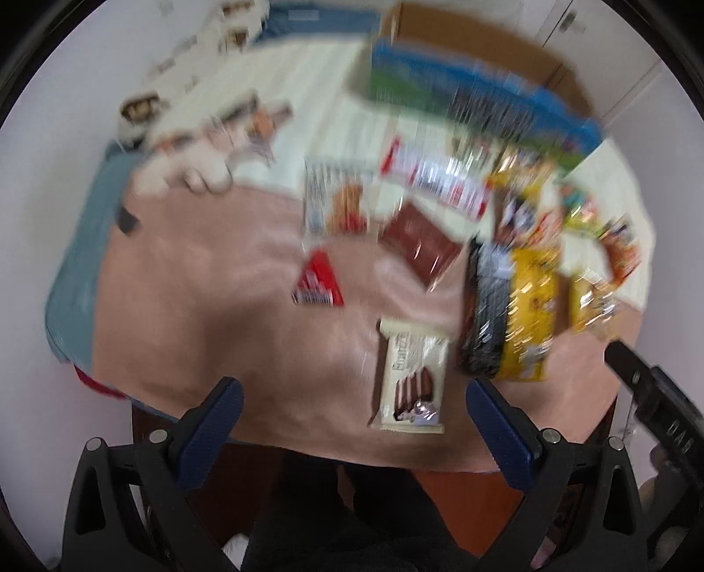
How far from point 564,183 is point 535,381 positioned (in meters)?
0.288

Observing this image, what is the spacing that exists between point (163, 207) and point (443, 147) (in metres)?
0.361

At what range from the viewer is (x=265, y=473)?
885 mm

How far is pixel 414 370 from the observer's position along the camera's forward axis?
10.20 inches

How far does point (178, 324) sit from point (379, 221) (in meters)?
0.249

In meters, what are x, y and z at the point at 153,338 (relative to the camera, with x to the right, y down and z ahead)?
(-0.227, 0.044, 0.253)

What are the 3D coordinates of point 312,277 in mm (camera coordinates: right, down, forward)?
(-37, -23, 271)

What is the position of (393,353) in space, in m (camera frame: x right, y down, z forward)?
(0.043, 0.052, 0.263)

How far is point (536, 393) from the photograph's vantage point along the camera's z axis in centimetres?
26.2

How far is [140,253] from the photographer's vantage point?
0.856 feet

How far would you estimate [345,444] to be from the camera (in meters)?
0.271

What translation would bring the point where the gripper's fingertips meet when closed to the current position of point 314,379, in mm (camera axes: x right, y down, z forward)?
(-35, 44, 132)

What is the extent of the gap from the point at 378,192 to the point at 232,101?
0.257m

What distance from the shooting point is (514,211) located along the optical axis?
10.63 inches

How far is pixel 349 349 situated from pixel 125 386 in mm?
292

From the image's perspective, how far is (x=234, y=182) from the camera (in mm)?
273

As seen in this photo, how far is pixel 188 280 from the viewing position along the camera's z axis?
26.2cm

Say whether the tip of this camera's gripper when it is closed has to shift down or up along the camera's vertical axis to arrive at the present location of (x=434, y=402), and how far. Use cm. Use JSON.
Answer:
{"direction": "down", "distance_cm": 7.0}

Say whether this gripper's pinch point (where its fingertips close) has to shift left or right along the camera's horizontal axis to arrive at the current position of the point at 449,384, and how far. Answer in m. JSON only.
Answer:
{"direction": "right", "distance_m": 0.107}

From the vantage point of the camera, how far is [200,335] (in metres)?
0.259

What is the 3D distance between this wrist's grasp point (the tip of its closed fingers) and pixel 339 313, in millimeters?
143

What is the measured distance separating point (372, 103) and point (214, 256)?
281 mm
